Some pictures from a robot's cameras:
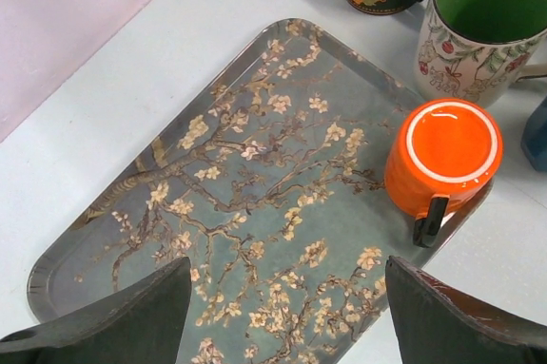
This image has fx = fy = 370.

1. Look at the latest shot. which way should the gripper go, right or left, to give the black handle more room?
left
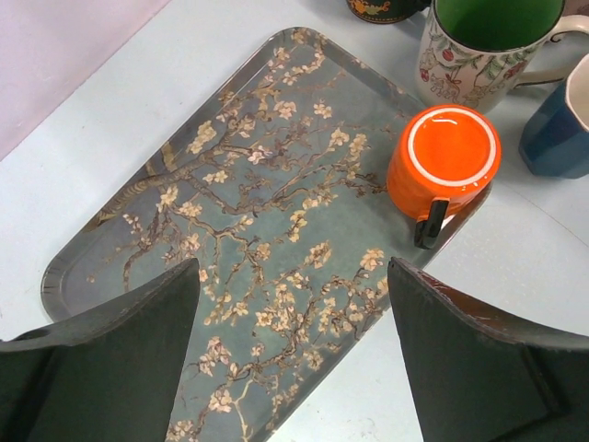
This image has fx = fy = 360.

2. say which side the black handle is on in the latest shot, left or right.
right
